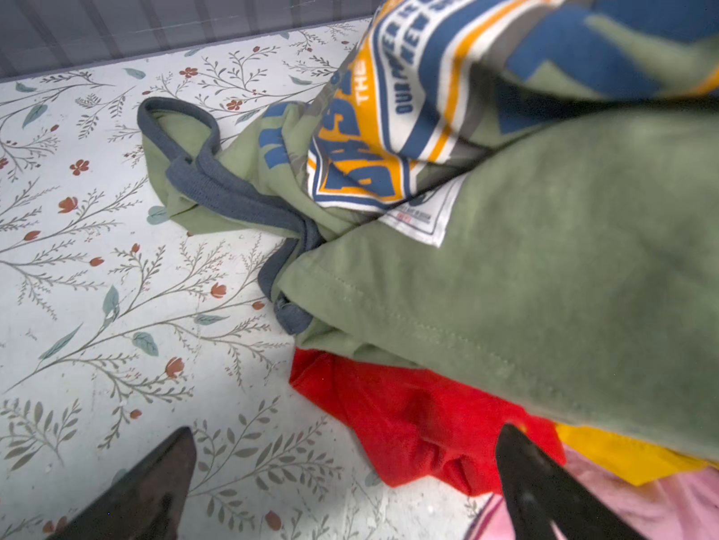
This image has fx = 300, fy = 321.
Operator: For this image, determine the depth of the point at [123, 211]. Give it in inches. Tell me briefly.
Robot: Roughly 9.3 inches.
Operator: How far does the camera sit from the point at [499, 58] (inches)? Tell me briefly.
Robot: Its depth is about 3.5 inches.
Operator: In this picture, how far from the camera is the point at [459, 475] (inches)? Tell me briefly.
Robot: Roughly 6.3 inches from the viewpoint.
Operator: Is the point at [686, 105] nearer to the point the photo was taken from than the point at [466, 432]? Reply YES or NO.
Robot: YES
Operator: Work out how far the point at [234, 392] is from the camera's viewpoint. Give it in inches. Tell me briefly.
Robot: Somewhere near 7.2 inches.
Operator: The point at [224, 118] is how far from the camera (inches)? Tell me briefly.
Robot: Roughly 11.4 inches.
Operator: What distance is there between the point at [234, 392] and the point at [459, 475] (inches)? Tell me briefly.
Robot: Estimated: 5.3 inches.
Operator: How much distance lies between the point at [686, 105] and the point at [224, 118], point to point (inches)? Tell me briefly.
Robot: Somewhere around 12.4 inches.
